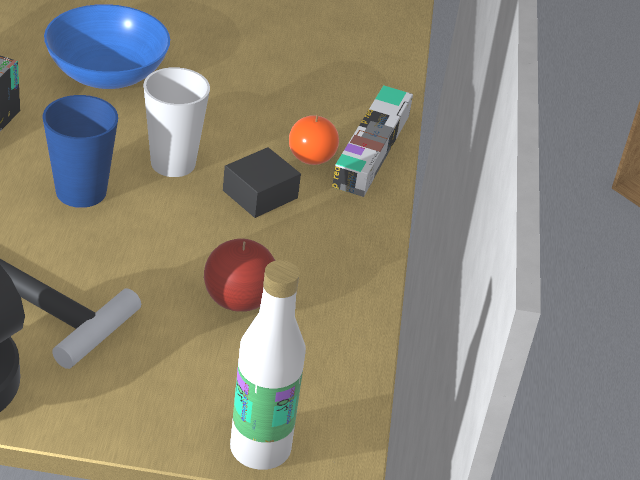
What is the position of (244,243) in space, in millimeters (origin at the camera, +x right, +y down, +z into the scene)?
(-79, 4, 1408)

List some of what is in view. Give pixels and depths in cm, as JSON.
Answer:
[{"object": "cup", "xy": [175, 120], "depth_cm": 154.4}, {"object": "bottle", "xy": [269, 374], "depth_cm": 120.3}]

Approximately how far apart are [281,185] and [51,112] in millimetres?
275

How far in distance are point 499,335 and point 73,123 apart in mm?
628

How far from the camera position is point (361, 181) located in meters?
1.607

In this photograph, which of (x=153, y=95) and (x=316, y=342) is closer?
(x=316, y=342)

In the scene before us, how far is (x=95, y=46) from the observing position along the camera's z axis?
5.851 feet

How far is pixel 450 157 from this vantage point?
2.106 metres

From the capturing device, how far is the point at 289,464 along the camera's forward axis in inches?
51.12

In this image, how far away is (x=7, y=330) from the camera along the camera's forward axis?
127.3cm

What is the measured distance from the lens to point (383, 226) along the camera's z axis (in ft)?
5.195

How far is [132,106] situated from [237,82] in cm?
15.0

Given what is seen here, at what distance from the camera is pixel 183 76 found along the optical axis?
1.587 m

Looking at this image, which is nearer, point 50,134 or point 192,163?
point 50,134

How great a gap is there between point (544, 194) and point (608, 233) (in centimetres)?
18.3

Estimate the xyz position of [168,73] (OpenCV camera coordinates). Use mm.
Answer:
(-179, -196, 1583)

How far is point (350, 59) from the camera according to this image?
1.844m

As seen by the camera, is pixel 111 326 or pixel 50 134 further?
pixel 50 134
